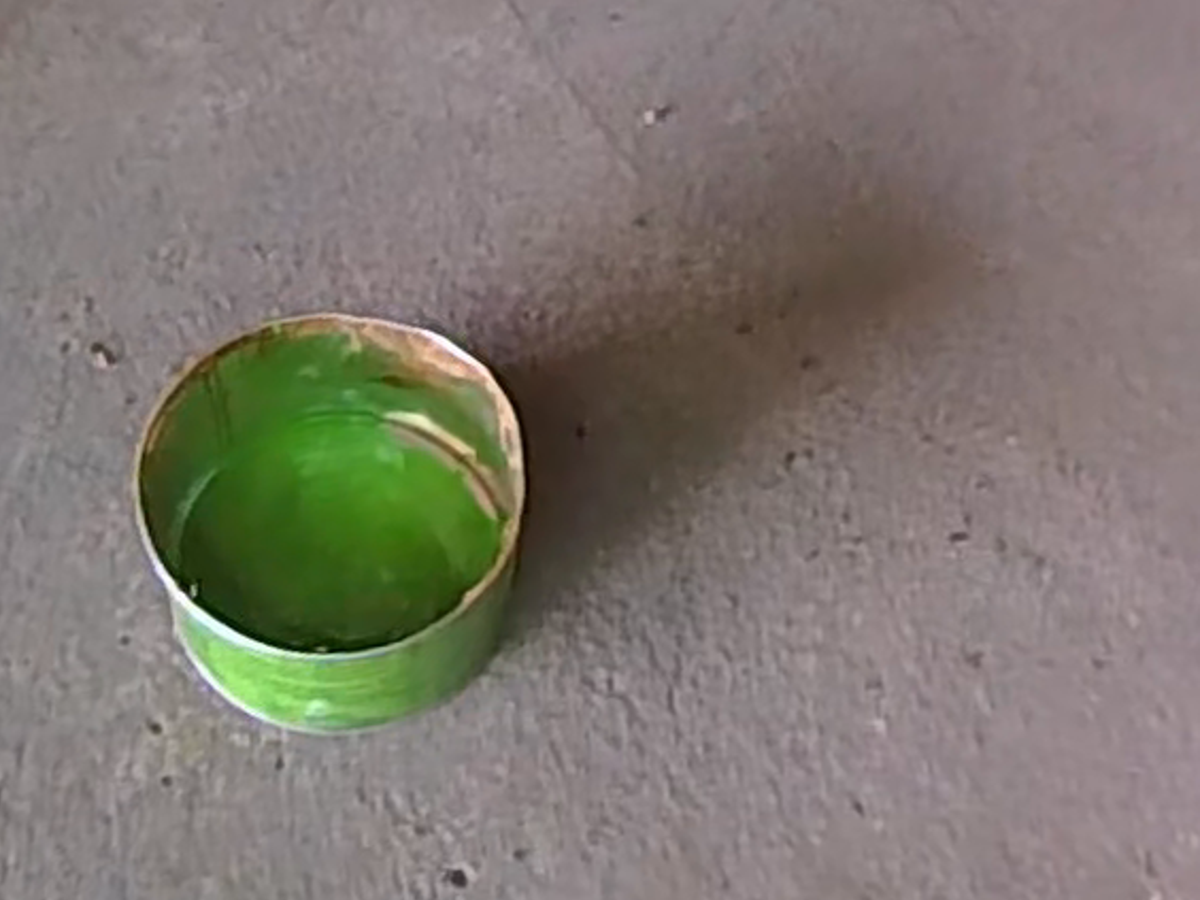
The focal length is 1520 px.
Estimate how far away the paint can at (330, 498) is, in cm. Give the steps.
Edge pixels: (330, 314), (330, 734)
Real span: about 11.7 cm
Span in pixels = 734 - 314 = 420 px
Depth = focal length * real span / span in pixels = 1520 * 11.7 / 420 = 42.3 cm
